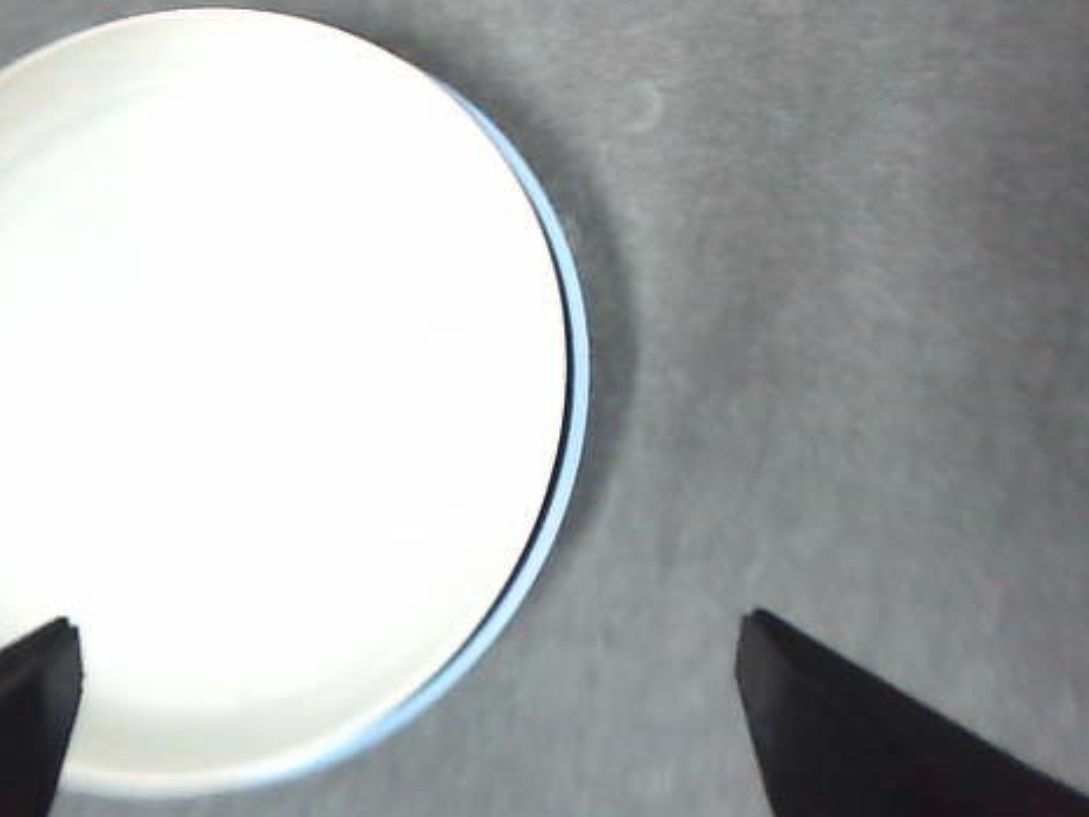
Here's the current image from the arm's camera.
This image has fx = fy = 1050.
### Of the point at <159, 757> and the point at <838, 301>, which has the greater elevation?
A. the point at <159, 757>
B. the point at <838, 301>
A

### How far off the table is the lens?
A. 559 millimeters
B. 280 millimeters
B

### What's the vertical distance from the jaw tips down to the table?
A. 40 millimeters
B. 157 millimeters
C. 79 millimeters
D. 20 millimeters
B

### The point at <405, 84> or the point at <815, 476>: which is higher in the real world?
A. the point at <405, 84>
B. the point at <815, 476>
A

